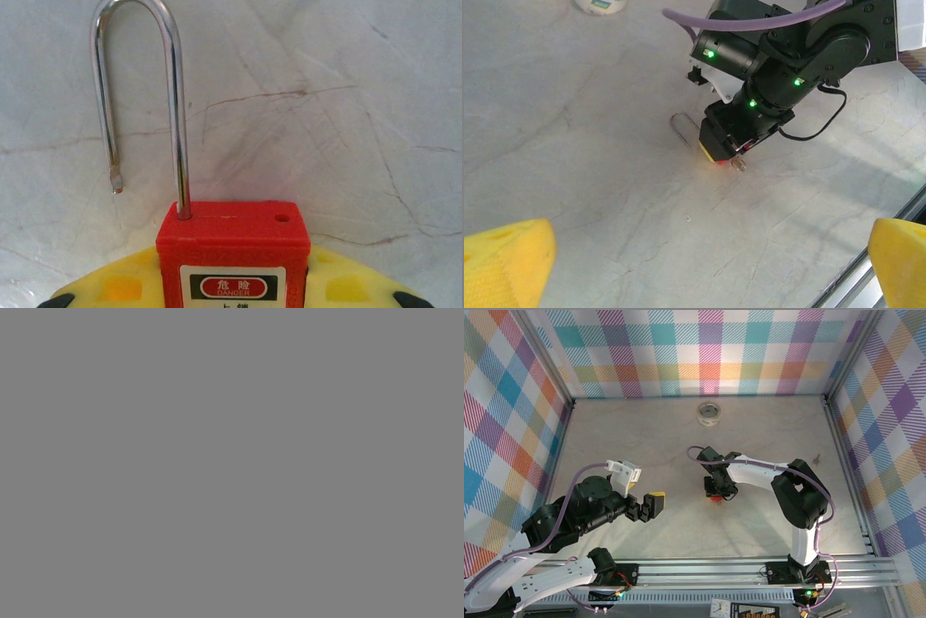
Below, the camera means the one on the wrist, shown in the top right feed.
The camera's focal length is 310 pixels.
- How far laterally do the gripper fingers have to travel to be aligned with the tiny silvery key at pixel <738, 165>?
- right 4 cm
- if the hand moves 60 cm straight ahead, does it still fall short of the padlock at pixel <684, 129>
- no
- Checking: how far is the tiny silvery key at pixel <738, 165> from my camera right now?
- 45 cm
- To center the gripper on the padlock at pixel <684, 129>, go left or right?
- left
